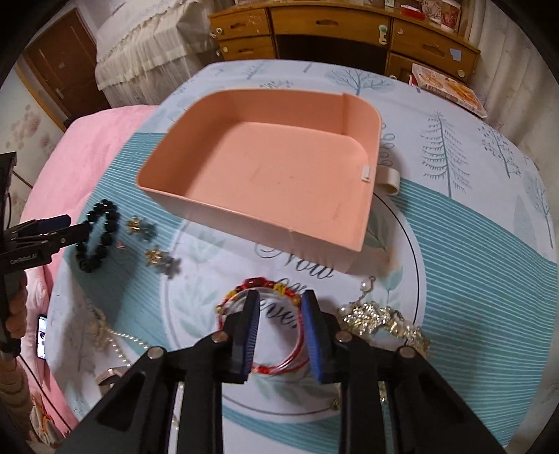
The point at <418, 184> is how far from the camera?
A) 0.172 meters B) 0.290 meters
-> A
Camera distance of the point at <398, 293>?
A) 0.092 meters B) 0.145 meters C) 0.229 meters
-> B
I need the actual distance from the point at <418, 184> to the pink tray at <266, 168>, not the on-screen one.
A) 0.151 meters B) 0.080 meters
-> A
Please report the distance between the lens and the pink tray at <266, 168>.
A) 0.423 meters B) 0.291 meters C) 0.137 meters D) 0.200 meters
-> D
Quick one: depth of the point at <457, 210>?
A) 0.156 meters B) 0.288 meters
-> A
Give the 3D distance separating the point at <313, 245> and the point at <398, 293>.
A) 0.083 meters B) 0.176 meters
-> A
